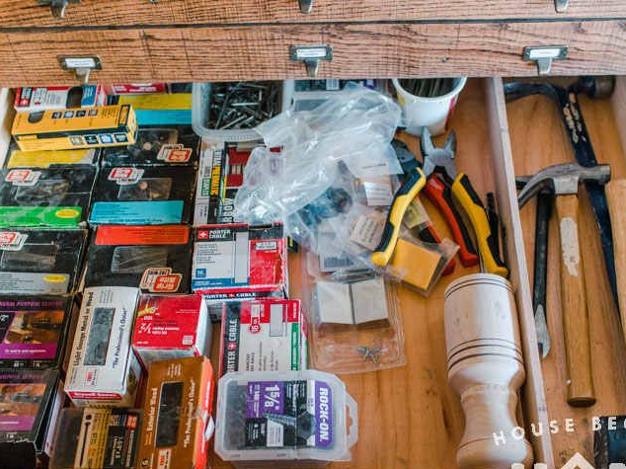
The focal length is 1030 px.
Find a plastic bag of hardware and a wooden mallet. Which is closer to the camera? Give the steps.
Plastic bag of hardware: pixel (313, 152), depth: about 112.8 cm
Wooden mallet: pixel (485, 370), depth: about 95.8 cm
Depths: 95.8 < 112.8
Closer: wooden mallet
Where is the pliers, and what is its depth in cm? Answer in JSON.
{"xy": [463, 195], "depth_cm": 110.2}
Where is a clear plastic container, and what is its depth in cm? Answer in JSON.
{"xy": [284, 420], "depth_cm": 95.4}
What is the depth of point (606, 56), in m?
1.040
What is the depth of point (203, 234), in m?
1.072
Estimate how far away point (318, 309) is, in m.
1.076
